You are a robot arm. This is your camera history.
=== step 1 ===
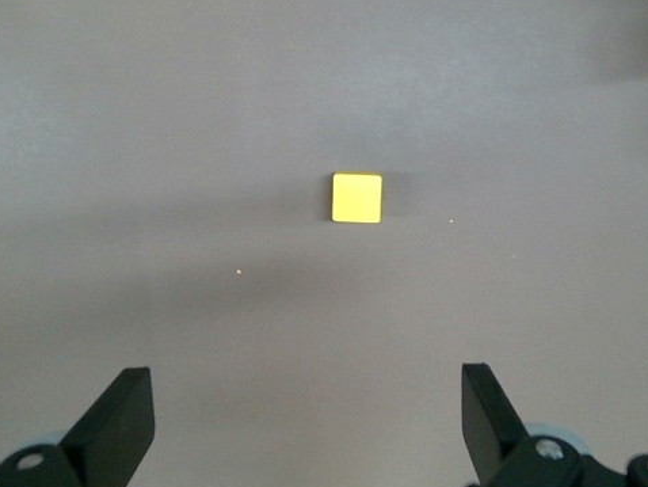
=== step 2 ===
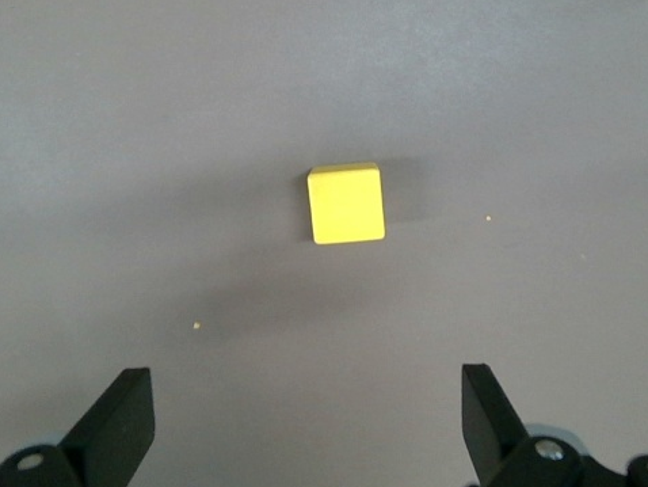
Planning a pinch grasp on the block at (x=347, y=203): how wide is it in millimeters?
approx. 50 mm
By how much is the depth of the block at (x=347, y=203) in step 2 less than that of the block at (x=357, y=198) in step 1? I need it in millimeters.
184 mm
